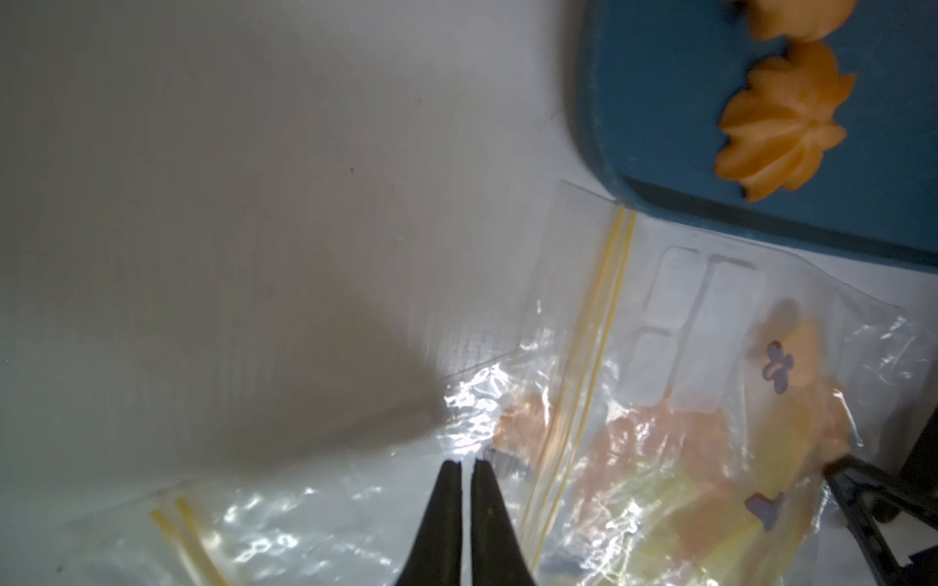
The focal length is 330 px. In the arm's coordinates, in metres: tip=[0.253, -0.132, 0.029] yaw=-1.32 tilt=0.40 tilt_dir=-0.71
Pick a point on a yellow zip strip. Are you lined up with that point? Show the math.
Yellow zip strip: pixel (630, 230)
Going straight down, the gripper lands at: (452, 439)
Gap right in the picture ≈ 0.061 m
Gap up in the picture ≈ 0.064 m
Picture right, in the arm's axes = (cos(yaw), sin(yaw)) = (cos(-1.32), sin(-1.32)) = (0.248, -0.969)
Picture up, in the arm's axes = (-sin(yaw), cos(yaw)) = (0.969, 0.248)
Move = gap right × picture right + gap up × picture up = 0.061 × (0.248, -0.969) + 0.064 × (0.969, 0.248) = (0.077, -0.043) m
New position = tip + move = (0.253, -0.132) + (0.077, -0.043) = (0.330, -0.175) m
Length of the move = √(0.077² + (-0.043)²) = 0.088 m
Lined up (within 0.02 m)? 0.088 ≥ 0.02, so no
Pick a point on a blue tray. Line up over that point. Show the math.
Blue tray: pixel (669, 55)
Going straight down, the gripper lands at: (452, 439)
Gap right in the picture ≈ 0.063 m
Gap up in the picture ≈ 0.110 m
Picture right, in the arm's axes = (cos(yaw), sin(yaw)) = (cos(-1.32), sin(-1.32)) = (0.248, -0.969)
Picture up, in the arm's axes = (-sin(yaw), cos(yaw)) = (0.969, 0.248)
Move = gap right × picture right + gap up × picture up = 0.063 × (0.248, -0.969) + 0.110 × (0.969, 0.248) = (0.122, -0.034) m
New position = tip + move = (0.253, -0.132) + (0.122, -0.034) = (0.375, -0.166) m
Length of the move = √(0.122² + (-0.034)²) = 0.127 m
Lined up to begin with (within 0.02 m)? 0.127 ≥ 0.02, so no
